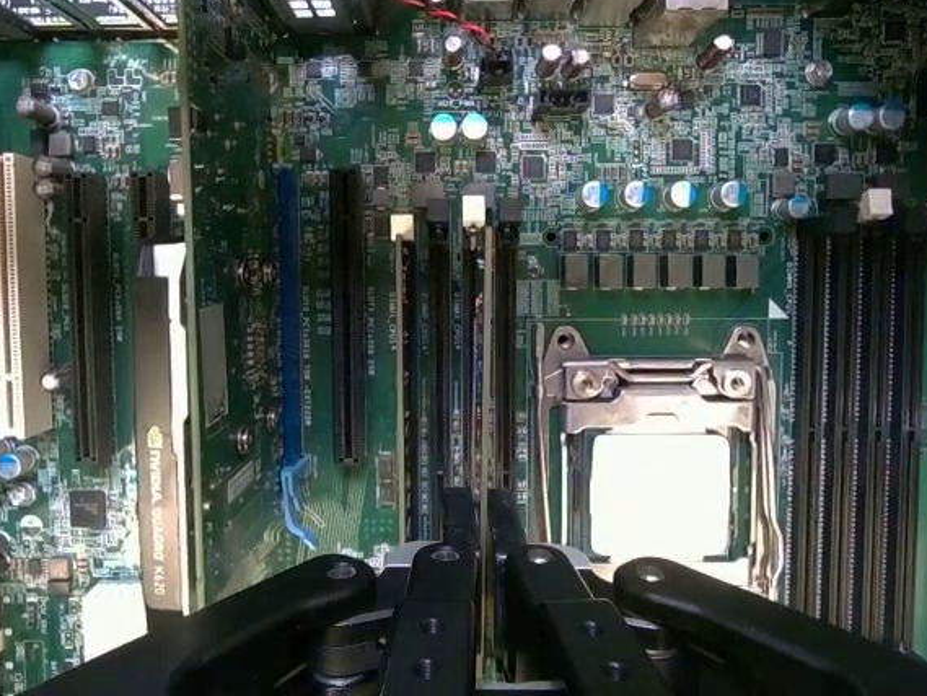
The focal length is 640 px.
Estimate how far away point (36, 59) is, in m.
0.200
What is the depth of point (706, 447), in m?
0.196
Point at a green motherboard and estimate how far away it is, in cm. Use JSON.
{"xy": [642, 127], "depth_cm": 19.7}
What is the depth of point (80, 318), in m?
0.196
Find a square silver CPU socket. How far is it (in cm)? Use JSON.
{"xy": [662, 462], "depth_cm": 19.6}
